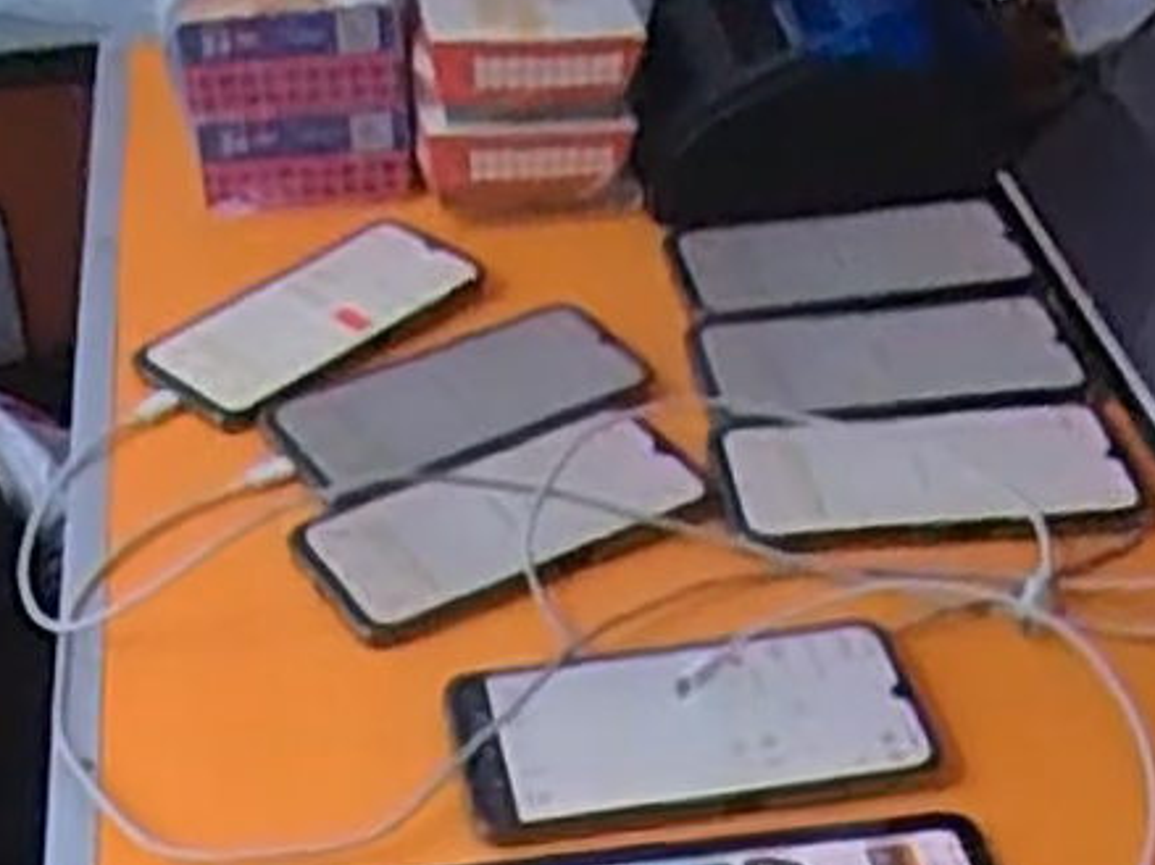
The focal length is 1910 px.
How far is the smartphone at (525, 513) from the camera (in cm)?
79.7
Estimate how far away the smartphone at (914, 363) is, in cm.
88.0
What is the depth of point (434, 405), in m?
0.87
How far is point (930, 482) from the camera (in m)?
0.80
